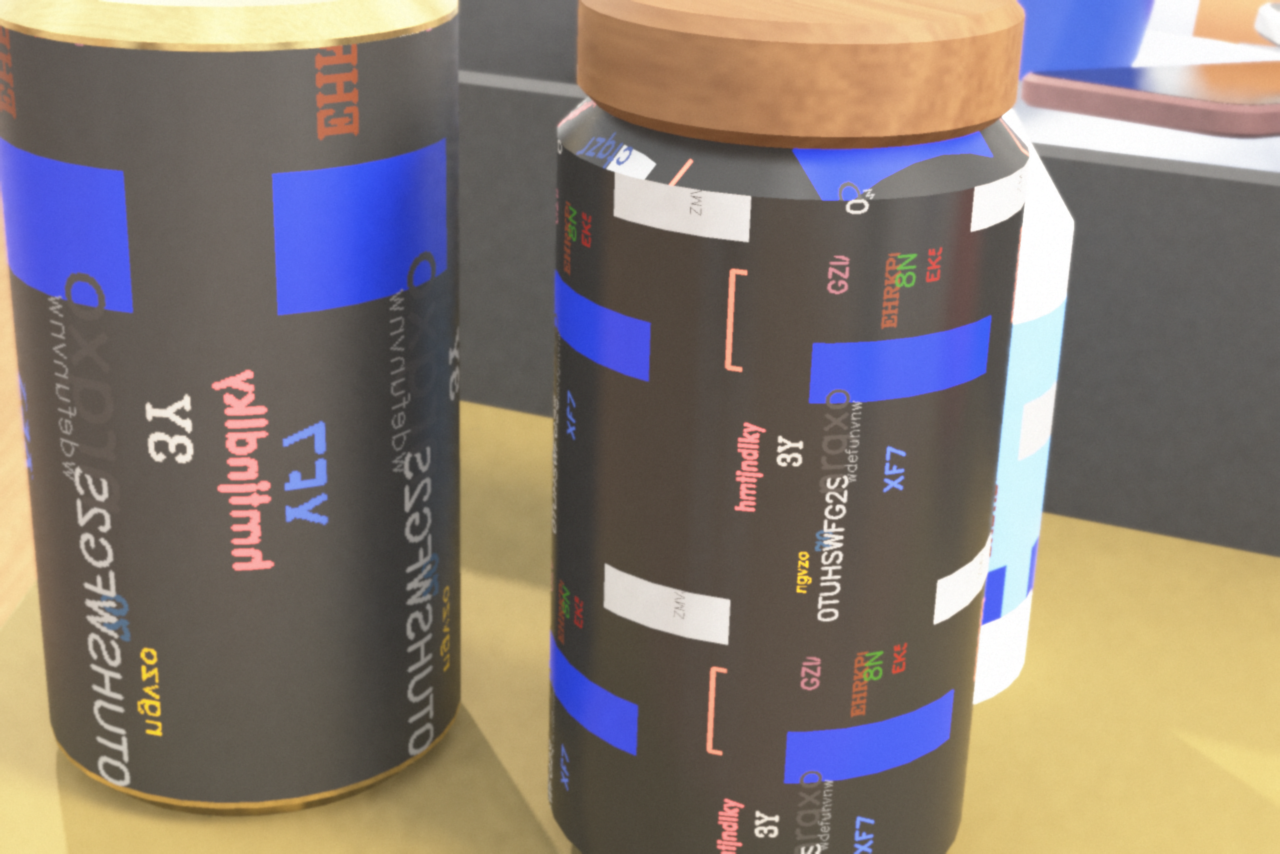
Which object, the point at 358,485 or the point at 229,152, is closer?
the point at 229,152

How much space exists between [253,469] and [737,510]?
0.071 meters

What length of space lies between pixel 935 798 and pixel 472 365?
0.210 metres

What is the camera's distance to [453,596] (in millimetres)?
314

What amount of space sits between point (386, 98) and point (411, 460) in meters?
0.054

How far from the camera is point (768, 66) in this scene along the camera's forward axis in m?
0.234

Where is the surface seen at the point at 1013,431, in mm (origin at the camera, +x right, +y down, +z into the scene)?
(61, 1, 324)

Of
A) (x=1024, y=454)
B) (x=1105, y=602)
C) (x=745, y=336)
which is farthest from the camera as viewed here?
(x=1105, y=602)

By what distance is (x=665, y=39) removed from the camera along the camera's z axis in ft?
0.781

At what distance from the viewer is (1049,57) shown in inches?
24.90

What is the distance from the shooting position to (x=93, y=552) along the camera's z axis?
0.287m

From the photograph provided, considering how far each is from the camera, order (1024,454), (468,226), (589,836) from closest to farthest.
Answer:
(589,836) → (1024,454) → (468,226)

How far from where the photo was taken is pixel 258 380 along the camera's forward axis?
0.273m

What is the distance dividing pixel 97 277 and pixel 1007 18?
124 mm

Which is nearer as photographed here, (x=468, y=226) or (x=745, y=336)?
(x=745, y=336)

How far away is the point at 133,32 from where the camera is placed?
0.256m

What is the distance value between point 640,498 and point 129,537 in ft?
0.252

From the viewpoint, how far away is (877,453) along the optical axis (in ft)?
0.822

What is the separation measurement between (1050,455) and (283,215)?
20.0 cm

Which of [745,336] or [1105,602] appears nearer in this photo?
[745,336]

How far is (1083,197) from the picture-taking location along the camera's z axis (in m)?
0.392

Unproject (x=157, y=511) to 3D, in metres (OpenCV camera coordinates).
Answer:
(-0.068, 0.012, 0.280)

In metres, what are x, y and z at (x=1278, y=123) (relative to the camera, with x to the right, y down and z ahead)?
(0.152, -0.072, 0.476)
